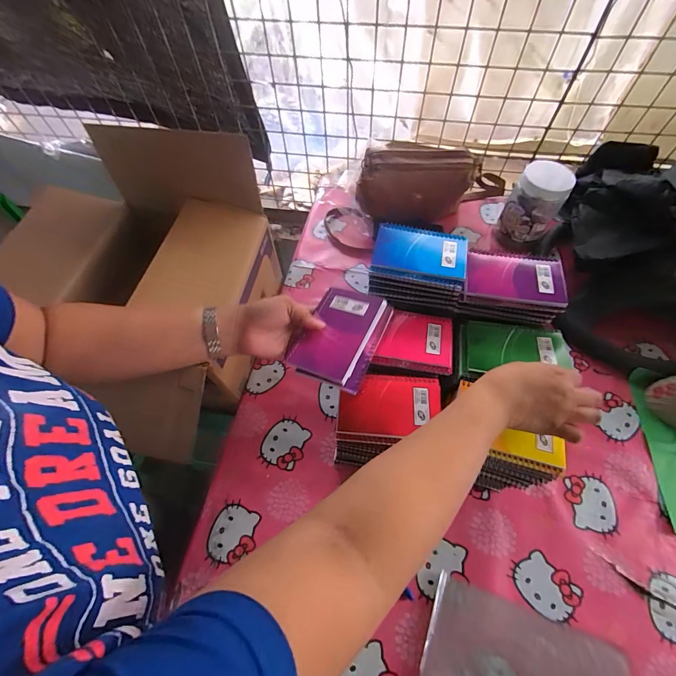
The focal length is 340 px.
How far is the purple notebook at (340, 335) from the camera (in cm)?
43.5
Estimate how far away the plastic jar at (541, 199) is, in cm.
73.3
